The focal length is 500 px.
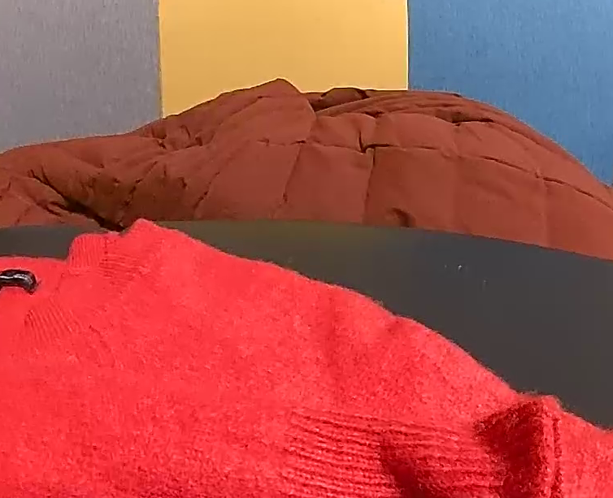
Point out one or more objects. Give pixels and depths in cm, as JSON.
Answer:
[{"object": "brown quilted jacket", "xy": [338, 165], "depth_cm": 41.6}, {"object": "red knitted sweater", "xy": [135, 409], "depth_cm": 13.3}]

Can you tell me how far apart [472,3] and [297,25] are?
0.266 metres

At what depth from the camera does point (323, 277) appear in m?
0.241

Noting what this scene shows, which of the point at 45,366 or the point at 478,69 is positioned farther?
the point at 478,69

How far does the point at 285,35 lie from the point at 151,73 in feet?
0.713

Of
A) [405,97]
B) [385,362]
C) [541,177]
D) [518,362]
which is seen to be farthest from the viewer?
[405,97]

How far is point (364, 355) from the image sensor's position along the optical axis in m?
0.163

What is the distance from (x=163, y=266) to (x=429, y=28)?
64.8 cm

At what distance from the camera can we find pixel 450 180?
378 mm

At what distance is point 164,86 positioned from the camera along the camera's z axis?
0.758m

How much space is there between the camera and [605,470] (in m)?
0.111

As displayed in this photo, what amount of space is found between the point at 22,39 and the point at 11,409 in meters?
0.873

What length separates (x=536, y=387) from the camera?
0.178 meters

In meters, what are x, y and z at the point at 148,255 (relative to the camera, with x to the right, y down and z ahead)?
(-0.070, 0.001, 0.216)

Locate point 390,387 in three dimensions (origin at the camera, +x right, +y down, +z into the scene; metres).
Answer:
(0.026, 0.042, 0.148)

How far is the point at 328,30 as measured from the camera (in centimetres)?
71.0

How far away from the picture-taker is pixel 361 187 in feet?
1.310

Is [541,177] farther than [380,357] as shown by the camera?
Yes
